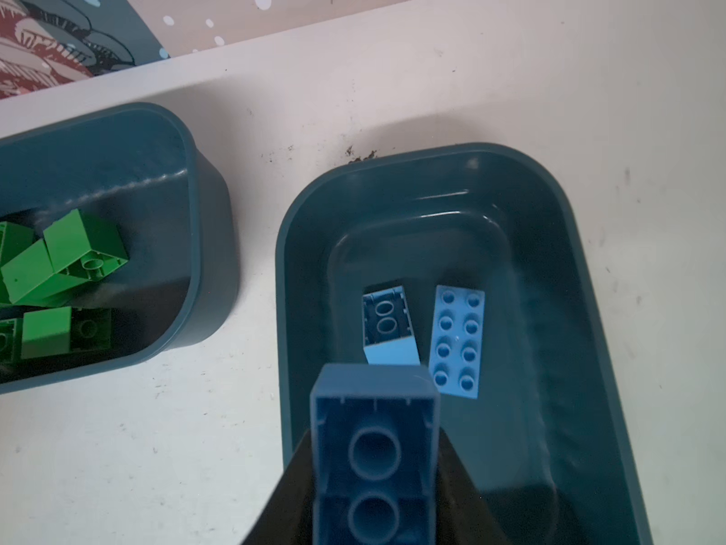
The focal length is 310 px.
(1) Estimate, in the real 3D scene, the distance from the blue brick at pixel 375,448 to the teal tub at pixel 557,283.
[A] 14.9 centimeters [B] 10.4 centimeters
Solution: [A]
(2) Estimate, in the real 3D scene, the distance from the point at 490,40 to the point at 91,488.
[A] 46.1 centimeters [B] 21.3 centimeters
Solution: [A]
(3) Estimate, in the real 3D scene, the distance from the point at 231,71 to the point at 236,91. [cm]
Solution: 2.1 centimeters
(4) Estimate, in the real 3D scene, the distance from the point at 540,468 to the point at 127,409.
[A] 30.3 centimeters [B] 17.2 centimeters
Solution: [A]
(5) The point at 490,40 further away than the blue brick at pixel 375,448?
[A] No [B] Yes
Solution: [B]
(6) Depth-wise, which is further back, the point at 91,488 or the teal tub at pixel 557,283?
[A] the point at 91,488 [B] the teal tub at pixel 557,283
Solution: [A]
